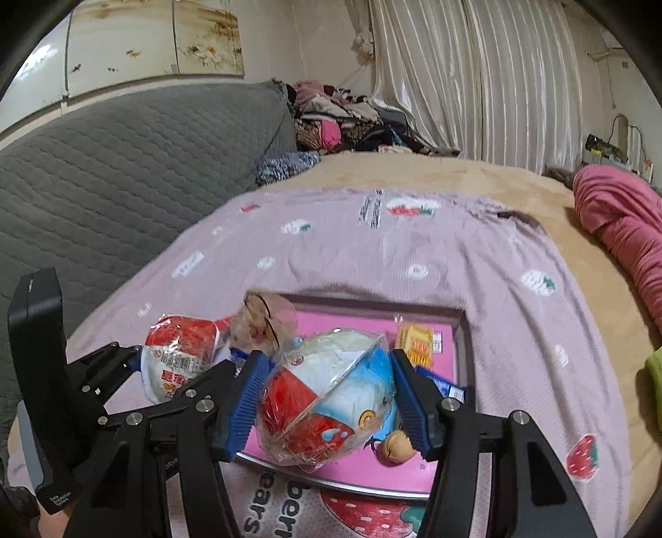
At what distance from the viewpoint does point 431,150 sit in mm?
1769

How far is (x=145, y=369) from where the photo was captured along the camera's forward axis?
0.457 feet

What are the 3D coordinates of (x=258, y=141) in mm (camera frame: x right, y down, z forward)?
(-351, -741, 1082)

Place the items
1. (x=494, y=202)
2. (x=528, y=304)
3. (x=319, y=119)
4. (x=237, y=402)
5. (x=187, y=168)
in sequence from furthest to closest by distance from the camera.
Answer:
(x=319, y=119), (x=187, y=168), (x=494, y=202), (x=528, y=304), (x=237, y=402)

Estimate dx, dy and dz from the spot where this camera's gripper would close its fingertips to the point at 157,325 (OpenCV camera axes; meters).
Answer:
(-0.128, -0.010, 0.027)

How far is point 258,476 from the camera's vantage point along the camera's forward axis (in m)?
0.198

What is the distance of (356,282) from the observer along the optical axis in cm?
39.1

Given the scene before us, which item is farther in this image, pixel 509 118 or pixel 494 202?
pixel 509 118

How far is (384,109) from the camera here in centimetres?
181.8

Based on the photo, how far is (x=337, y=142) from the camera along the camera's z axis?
4.676 ft

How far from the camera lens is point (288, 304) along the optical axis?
1.011 ft

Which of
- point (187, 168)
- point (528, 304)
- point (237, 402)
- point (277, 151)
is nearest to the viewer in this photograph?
point (237, 402)

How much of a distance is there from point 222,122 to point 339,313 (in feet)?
3.391

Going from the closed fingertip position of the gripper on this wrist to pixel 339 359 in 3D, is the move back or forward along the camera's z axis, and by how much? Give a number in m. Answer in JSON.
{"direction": "back", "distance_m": 0.040}

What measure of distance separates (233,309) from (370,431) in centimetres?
35.0

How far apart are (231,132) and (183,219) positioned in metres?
0.493

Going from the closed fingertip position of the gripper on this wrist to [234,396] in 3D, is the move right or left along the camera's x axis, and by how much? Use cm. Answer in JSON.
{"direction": "left", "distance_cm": 3.3}

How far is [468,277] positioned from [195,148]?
3.190 feet

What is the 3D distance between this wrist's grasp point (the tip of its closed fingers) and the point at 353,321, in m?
0.215

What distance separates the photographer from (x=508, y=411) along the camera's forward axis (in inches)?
7.76

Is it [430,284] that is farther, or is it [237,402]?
[430,284]

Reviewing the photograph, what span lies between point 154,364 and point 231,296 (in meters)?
0.284

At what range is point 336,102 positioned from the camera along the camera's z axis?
1485 mm

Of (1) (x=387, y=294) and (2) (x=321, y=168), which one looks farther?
(2) (x=321, y=168)

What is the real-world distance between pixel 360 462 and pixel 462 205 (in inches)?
25.26

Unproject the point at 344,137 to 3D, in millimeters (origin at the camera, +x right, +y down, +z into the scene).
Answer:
(101, -1014, 1480)

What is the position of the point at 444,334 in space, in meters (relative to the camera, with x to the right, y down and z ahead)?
(0.148, 0.057, 0.298)
